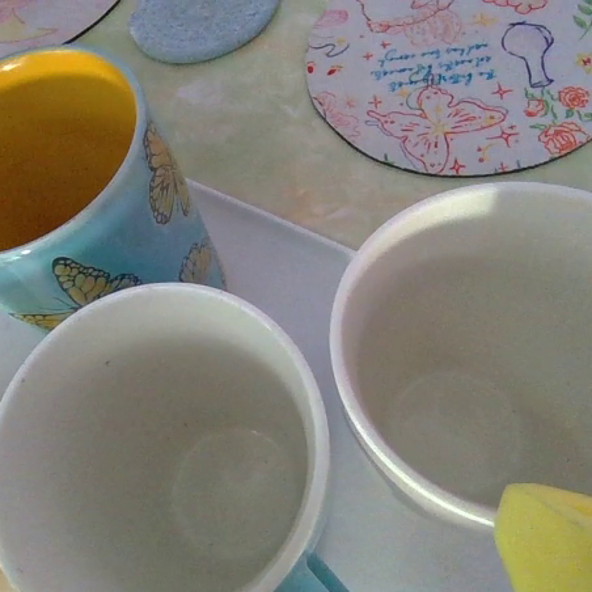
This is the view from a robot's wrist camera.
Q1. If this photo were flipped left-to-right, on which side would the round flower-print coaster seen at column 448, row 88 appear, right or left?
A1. Left

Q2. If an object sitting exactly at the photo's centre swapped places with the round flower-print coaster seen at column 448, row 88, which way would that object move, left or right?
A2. Right

